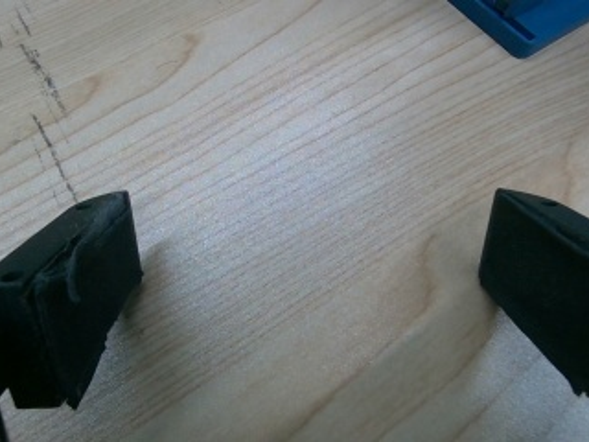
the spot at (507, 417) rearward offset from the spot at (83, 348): 0.8 inches
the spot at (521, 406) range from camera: 3.5 inches
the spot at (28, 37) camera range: 5.1 inches
